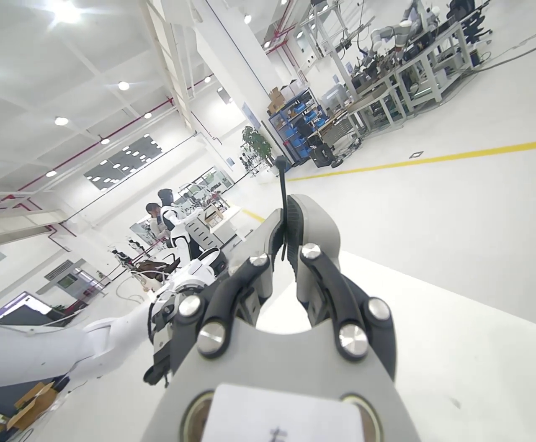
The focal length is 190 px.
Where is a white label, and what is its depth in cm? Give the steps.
Location: (243, 413)
Edges: (209, 412), (359, 412)
Span in the image = 359 - 209 = 150 px
Actual span ≈ 3.5 cm
Distance from the camera = focal length * actual span / span in the image = 190 * 3.5 / 150 = 4.4 cm
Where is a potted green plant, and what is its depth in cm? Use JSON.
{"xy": [256, 142], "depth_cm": 552.3}
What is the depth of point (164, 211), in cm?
255.5
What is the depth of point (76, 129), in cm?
499.8
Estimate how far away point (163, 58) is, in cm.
521.7
